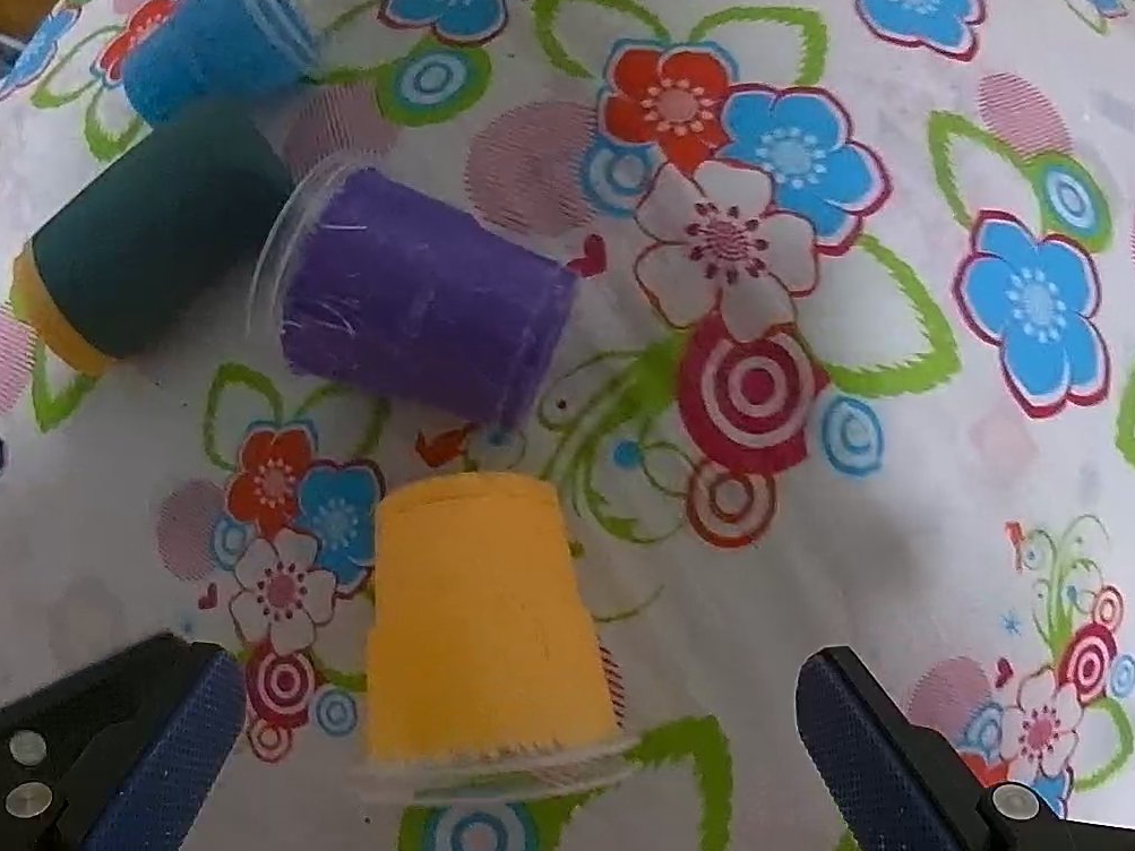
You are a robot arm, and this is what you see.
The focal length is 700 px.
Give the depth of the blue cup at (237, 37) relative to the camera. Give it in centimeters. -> 22.3 centimeters, roughly.
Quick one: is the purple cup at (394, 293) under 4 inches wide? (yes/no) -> Yes.
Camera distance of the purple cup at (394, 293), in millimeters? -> About 178 millimeters.
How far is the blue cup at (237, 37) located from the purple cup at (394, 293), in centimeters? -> I'd say 15.2 centimeters.
